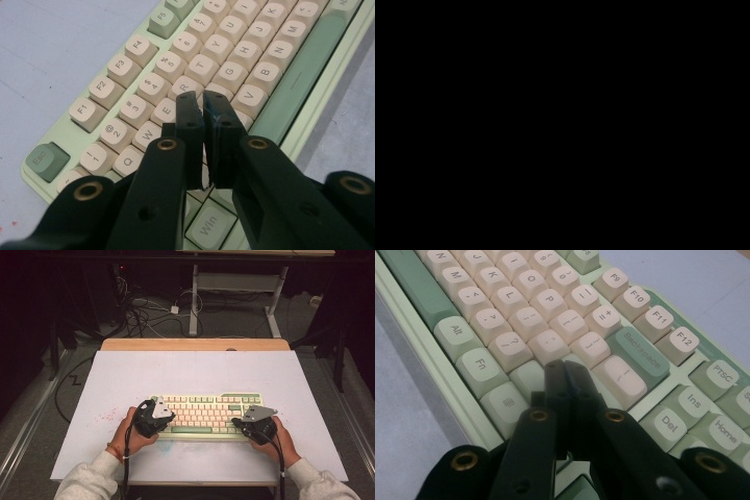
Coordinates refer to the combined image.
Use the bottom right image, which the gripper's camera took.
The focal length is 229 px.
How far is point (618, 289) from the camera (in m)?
0.14
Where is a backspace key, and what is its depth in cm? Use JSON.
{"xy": [641, 356], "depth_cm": 12.3}
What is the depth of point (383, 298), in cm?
13.0
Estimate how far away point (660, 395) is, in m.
0.12
